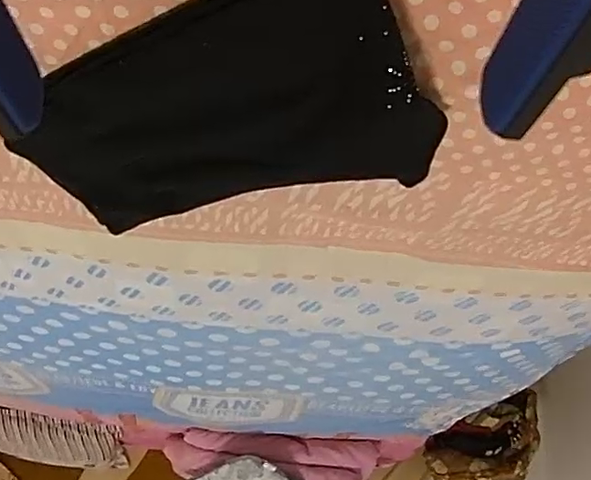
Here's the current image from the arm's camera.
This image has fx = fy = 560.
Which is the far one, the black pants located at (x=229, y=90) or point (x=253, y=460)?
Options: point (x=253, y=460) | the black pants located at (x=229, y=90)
point (x=253, y=460)
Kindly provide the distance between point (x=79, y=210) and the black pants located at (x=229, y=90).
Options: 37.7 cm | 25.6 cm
25.6 cm
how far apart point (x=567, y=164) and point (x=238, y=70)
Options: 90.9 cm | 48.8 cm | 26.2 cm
26.2 cm
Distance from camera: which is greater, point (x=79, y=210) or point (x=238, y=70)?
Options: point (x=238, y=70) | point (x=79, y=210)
point (x=79, y=210)
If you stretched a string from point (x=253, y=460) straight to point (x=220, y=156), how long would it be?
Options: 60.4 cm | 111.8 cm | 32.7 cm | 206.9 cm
111.8 cm
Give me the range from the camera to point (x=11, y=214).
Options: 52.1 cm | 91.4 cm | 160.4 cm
52.1 cm
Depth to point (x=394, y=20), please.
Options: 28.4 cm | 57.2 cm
28.4 cm
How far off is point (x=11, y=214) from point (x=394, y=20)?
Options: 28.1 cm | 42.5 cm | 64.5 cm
42.5 cm
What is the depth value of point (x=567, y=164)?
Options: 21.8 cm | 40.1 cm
40.1 cm
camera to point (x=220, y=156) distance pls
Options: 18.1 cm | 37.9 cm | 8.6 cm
37.9 cm
